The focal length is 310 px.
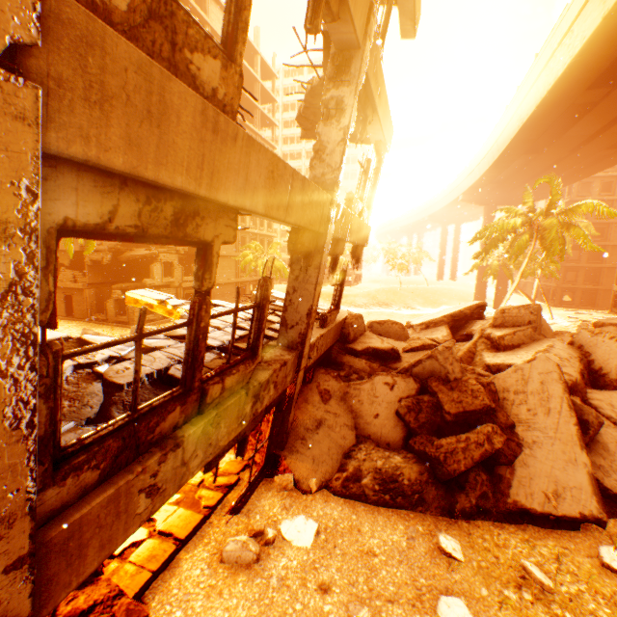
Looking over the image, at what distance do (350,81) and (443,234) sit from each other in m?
71.9

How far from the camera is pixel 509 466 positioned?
20.2 feet

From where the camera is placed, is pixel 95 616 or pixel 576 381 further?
pixel 576 381

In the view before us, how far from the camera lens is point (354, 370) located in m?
9.17

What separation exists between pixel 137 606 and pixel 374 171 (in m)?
10.8

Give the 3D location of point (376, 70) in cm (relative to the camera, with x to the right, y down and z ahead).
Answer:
(138, -481, 625)

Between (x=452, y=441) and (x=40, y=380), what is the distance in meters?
6.52

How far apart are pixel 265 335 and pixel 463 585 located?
5387 millimetres

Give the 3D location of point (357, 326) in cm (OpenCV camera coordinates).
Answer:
(162, 59, 1025)

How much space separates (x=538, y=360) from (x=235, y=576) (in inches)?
301

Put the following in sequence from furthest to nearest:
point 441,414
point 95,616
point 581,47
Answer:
point 581,47, point 441,414, point 95,616

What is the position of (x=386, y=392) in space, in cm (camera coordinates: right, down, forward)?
(194, 211, 772)

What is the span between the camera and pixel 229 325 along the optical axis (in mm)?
7102

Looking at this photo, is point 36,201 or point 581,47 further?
point 581,47

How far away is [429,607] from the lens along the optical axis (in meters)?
4.27

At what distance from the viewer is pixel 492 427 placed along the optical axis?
6062 millimetres

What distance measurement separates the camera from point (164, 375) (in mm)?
4547

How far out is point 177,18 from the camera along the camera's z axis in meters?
2.04

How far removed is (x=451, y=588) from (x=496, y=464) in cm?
258

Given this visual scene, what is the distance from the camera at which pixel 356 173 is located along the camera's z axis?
2576 inches

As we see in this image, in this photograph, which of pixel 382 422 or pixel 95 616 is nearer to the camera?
pixel 95 616

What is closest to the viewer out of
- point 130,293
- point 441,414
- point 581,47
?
point 441,414

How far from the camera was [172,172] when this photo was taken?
216 centimetres
